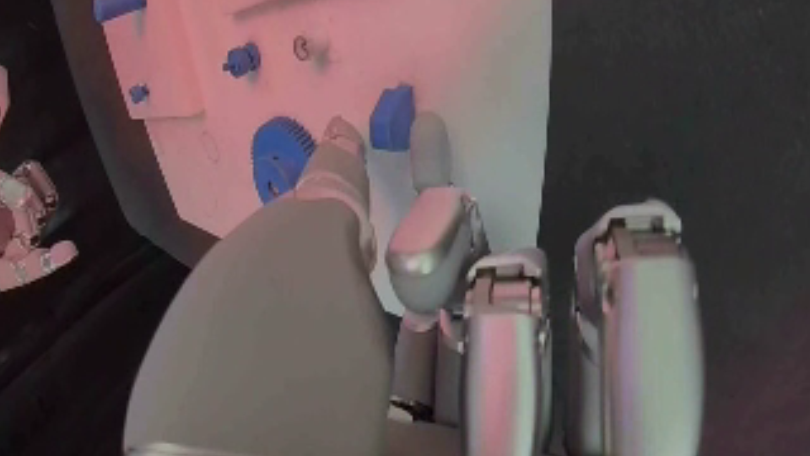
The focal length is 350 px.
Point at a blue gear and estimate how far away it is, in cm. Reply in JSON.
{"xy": [282, 148], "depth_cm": 19.4}
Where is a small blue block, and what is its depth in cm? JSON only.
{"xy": [393, 117], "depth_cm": 13.5}
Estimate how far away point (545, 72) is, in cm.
11.5
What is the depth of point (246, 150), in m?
0.239
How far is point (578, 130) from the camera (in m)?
0.117
